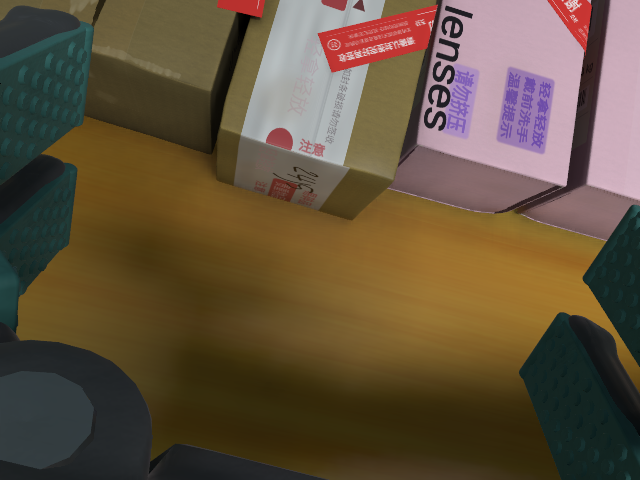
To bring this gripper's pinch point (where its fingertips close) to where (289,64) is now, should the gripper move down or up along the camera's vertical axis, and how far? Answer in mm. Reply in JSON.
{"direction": "up", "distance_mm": 88}

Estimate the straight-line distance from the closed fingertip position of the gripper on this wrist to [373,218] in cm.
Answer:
27.7

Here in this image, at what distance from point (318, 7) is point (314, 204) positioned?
123mm

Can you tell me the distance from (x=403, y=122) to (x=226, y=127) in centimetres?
9.3

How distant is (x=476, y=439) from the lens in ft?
1.279

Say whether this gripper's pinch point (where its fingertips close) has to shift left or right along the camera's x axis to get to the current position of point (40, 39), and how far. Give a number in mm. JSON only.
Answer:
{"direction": "left", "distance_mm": 49}

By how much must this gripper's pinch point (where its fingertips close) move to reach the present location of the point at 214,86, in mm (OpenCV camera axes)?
(-58, -75, 172)

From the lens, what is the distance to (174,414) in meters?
0.360

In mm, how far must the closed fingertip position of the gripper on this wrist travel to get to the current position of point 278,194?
258

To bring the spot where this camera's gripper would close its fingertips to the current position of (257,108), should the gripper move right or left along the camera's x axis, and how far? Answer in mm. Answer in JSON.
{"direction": "left", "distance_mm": 36}

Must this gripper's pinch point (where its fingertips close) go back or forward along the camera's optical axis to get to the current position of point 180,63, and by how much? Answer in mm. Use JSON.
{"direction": "forward", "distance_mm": 164}

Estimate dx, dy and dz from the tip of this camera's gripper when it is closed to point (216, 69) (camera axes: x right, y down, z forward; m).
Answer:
(-0.056, -0.082, 0.166)

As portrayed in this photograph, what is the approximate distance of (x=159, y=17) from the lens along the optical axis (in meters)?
0.294

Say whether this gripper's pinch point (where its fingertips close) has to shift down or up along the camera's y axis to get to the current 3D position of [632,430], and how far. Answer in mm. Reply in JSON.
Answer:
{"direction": "down", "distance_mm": 39}

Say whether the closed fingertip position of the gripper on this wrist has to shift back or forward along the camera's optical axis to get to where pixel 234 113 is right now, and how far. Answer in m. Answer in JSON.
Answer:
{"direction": "forward", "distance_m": 0.169}

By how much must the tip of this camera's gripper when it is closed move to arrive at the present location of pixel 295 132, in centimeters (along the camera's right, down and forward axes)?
(-1.6, -5.1, 17.2)

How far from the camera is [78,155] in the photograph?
0.377 meters

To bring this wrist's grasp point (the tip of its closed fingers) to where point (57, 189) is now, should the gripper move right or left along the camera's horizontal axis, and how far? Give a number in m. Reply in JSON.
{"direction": "left", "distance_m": 0.056}

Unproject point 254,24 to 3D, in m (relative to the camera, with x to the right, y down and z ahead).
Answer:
(-0.034, -0.113, 0.308)

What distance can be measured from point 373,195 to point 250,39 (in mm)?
107
